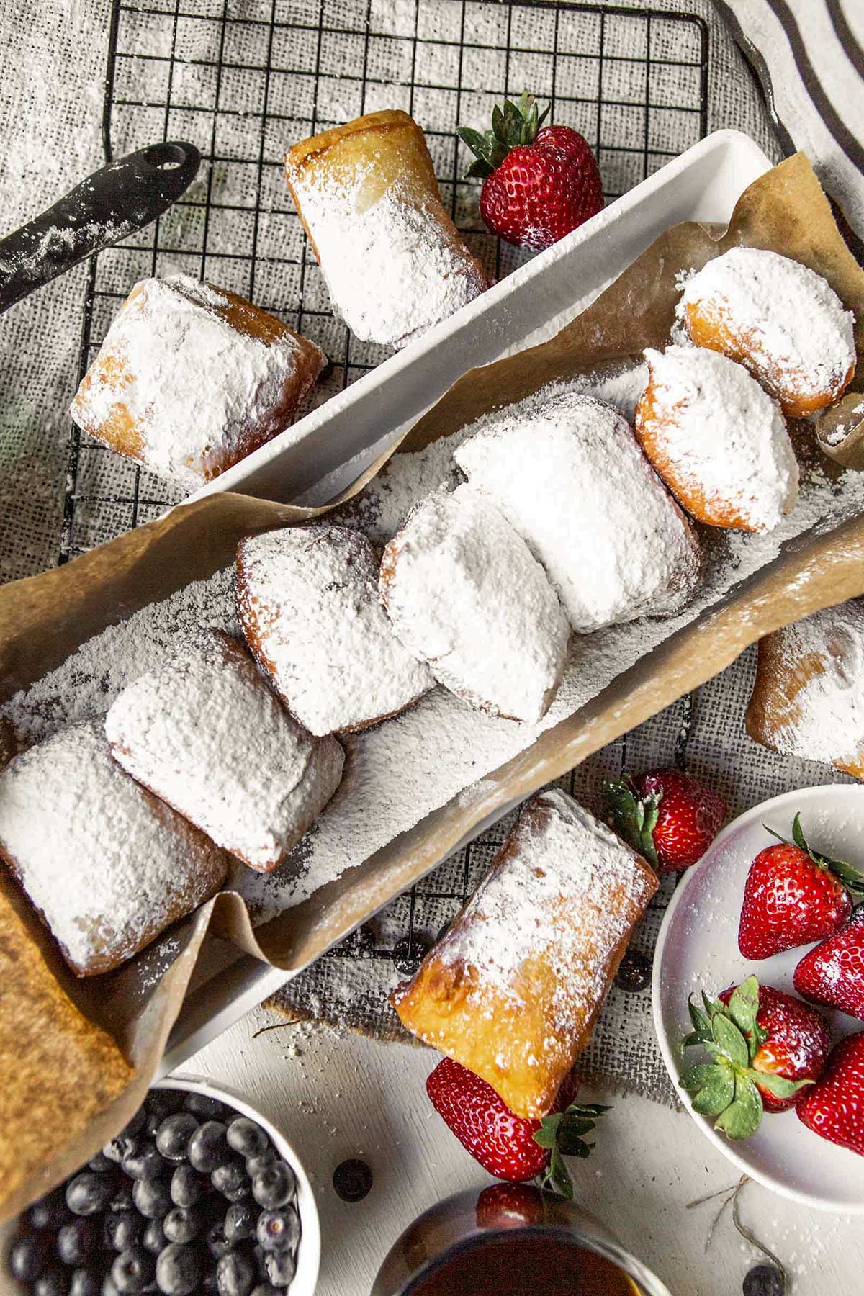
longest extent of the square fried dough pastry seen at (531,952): 7.3 cm
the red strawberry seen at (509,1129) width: 3.2 cm
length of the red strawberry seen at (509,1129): 4.7 cm
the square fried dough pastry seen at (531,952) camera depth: 40.3 cm
